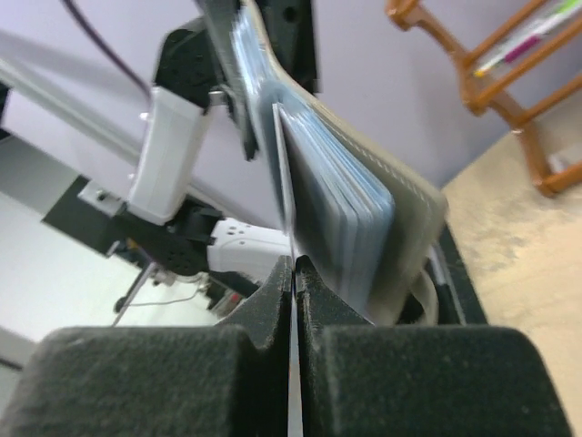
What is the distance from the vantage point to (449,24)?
560mm

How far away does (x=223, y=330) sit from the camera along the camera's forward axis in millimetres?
35

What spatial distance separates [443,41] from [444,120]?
189 mm

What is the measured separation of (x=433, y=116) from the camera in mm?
651

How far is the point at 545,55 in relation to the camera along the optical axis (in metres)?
0.375

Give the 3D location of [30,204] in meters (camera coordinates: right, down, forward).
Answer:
(-2.101, -0.149, 2.778)

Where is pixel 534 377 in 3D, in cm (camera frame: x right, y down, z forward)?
(2.1, 1.4, 3.1)

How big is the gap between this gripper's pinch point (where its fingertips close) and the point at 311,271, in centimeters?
3.0

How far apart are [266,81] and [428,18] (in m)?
0.453

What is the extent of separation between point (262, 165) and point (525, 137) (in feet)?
1.526

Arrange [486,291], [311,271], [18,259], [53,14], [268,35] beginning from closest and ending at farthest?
[311,271], [268,35], [486,291], [53,14], [18,259]

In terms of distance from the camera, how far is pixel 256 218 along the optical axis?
0.826 metres

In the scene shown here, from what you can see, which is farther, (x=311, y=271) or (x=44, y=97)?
(x=44, y=97)

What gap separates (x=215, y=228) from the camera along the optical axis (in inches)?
19.09

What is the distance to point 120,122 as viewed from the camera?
2.352 ft

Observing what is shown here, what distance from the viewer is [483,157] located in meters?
0.631

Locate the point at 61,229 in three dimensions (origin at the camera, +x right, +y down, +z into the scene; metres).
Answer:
(-0.742, 0.021, 1.112)

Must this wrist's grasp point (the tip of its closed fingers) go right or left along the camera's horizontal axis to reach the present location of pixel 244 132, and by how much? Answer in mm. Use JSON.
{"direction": "left", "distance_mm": 28}

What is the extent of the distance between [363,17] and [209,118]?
14.16 inches

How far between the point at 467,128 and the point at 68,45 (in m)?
0.743

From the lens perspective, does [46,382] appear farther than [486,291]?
No

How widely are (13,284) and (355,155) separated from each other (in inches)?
120.02

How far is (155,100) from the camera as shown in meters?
0.345

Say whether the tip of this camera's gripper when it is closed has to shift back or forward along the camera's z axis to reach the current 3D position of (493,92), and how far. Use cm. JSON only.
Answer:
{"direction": "forward", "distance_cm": 26.8}

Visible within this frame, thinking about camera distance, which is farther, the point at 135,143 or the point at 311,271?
the point at 135,143

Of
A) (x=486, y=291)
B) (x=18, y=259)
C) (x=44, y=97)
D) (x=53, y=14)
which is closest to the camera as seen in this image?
(x=486, y=291)

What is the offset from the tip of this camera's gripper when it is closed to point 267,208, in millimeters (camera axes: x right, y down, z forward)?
(-64, -50, 656)
